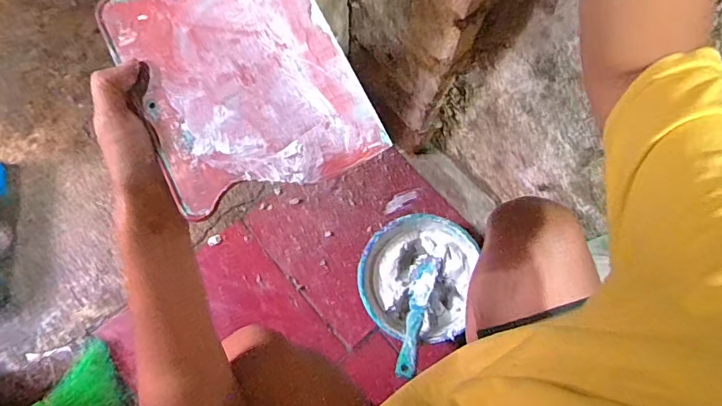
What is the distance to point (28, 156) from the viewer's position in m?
0.888

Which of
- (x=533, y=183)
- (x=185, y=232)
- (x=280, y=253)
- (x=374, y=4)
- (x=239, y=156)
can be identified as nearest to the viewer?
(x=239, y=156)

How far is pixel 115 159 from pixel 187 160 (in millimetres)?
45

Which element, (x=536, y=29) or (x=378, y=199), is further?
(x=378, y=199)

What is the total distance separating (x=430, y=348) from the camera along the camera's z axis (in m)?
0.730

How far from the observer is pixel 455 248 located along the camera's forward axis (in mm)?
788

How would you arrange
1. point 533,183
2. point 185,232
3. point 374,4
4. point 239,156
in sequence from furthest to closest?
point 533,183 → point 374,4 → point 185,232 → point 239,156

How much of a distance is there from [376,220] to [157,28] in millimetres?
565

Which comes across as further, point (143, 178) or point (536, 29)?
point (536, 29)

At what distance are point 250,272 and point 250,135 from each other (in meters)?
0.545

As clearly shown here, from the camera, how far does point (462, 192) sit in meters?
0.860

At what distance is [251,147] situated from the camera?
31.3 centimetres

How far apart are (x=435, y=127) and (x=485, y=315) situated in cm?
37.4

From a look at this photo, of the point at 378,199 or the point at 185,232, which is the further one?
the point at 378,199

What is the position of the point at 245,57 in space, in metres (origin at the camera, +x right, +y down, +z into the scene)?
(-0.078, -0.098, 0.321)

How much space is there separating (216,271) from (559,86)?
0.603m

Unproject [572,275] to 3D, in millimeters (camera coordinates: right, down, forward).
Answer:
(217, 75, 487)

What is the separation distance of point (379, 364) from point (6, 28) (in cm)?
102.0

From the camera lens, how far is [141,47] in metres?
0.335

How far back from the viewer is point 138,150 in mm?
314

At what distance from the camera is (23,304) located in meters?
0.807

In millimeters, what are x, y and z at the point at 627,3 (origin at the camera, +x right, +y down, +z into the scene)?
(168, -125, 298)

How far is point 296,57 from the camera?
31.5 centimetres
